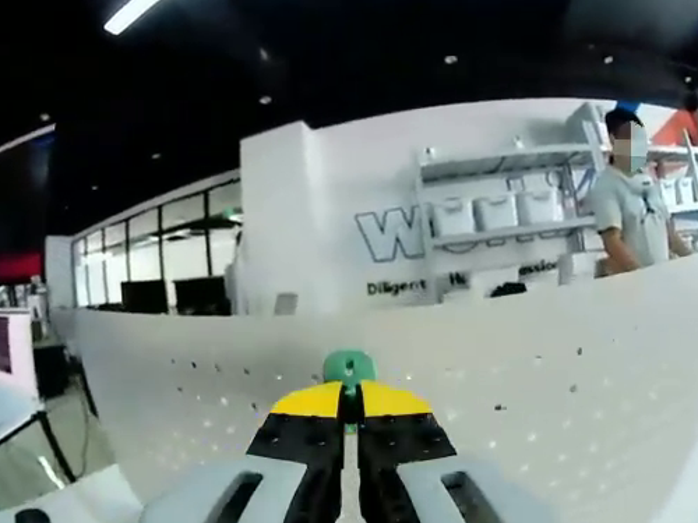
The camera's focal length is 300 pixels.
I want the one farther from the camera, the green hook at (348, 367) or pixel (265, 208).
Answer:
pixel (265, 208)
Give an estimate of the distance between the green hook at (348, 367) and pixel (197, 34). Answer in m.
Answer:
2.226 m
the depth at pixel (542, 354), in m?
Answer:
0.130 m
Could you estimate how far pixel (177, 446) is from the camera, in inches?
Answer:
8.2 in
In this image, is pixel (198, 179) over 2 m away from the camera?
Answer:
yes
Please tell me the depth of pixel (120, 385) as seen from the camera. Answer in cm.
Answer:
23.2 cm
